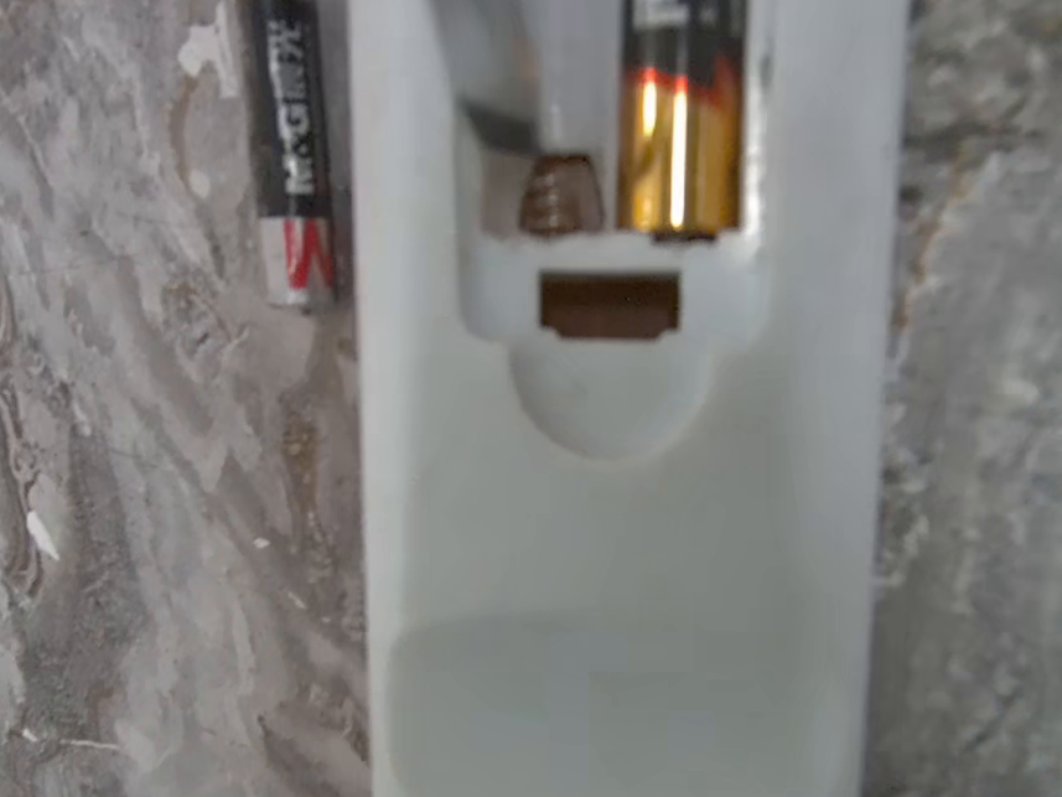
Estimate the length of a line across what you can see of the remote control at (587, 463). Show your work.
Actual span ≈ 4.5 cm
Edges: (362, 463), (879, 463)
Span in the image = 879 − 362 = 517 px
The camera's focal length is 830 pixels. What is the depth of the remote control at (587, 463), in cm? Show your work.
Depth = focal length × actual span / span in the image = 830 × 4.5 / 517 = 7.2 cm
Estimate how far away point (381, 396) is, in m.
0.074
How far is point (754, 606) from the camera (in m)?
0.072
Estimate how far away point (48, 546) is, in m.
0.193
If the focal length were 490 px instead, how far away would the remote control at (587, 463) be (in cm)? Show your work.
Depth = focal length × actual span / span in the image = 490 × 4.5 / 517 = 4.3 cm
